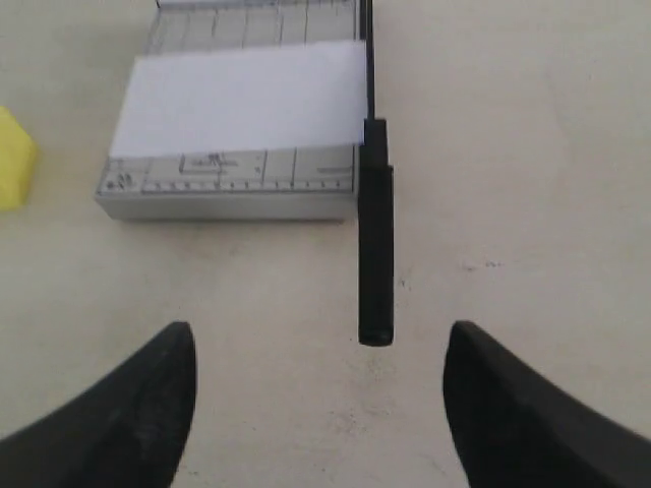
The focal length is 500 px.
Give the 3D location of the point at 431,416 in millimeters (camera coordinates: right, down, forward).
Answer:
(61, 110, 285)

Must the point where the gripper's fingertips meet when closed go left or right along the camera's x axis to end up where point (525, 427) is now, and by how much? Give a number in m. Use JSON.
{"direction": "right", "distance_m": 0.032}

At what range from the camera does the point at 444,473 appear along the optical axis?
27.0 cm

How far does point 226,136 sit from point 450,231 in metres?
0.169

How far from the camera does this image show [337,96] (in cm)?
36.6

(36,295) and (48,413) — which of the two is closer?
(48,413)

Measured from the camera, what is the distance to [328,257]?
34.1 centimetres

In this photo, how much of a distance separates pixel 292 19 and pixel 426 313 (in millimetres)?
264

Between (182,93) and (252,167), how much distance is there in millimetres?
95

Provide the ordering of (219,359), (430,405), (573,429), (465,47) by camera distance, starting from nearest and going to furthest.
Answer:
(573,429) → (430,405) → (219,359) → (465,47)

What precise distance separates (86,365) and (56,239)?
103 mm

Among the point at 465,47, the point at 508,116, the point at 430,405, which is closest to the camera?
the point at 430,405

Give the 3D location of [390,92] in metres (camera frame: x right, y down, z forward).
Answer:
(0.055, -0.109, 0.417)

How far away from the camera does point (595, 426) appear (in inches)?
2.96

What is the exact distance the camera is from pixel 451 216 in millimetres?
350

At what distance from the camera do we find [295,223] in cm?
35.7

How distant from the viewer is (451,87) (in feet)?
1.353

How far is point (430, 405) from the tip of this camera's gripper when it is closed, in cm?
19.3

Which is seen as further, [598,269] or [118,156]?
[118,156]

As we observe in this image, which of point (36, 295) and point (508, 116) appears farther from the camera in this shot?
point (508, 116)

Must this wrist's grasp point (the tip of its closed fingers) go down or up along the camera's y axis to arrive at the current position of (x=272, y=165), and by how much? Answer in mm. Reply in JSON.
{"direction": "up", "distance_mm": 71}

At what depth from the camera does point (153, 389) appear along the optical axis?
9.0 centimetres

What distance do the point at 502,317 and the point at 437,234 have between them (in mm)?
69

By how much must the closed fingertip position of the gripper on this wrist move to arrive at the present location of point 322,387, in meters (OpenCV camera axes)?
(0.000, 0.066, 0.178)

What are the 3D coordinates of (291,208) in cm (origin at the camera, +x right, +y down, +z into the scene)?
(-2.2, -0.9, 33.7)

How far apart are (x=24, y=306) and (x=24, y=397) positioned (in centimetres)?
6.2

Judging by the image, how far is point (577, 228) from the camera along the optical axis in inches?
13.22
